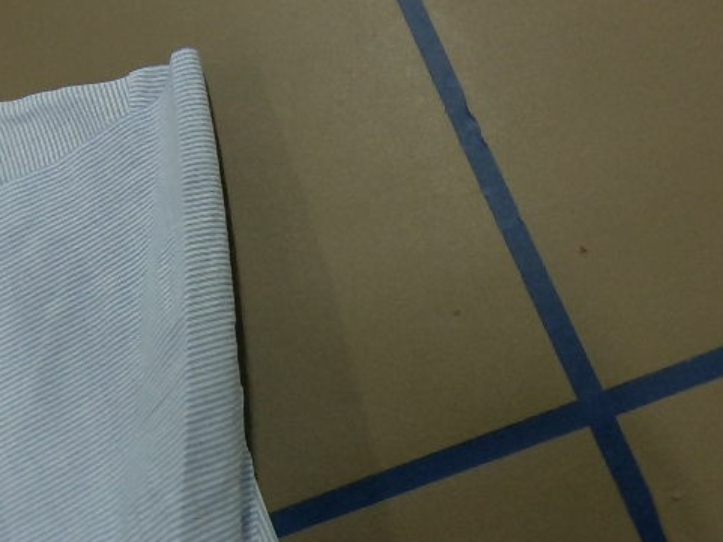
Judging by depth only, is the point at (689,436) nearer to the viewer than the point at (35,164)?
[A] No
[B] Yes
B
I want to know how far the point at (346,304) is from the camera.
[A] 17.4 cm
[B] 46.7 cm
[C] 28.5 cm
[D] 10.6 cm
C
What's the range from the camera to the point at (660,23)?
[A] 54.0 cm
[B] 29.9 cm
B
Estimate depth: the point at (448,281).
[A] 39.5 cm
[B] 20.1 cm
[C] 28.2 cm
C
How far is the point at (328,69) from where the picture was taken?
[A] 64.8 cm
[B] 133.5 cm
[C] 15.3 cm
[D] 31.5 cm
D
